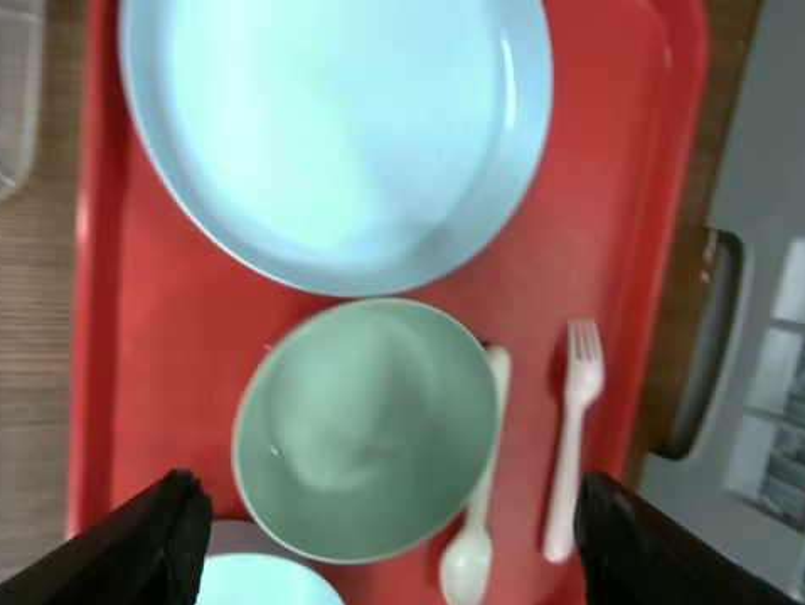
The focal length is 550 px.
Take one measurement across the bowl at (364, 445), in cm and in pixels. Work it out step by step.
Physical span ~ 11.8 cm
Opposite edges: (300, 551), (429, 307)
Apparent span = sqrt((429 - 300)**2 + (551 - 307)**2) = 276 px
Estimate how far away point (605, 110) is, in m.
0.298
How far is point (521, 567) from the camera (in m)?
0.340
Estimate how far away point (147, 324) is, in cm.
23.4
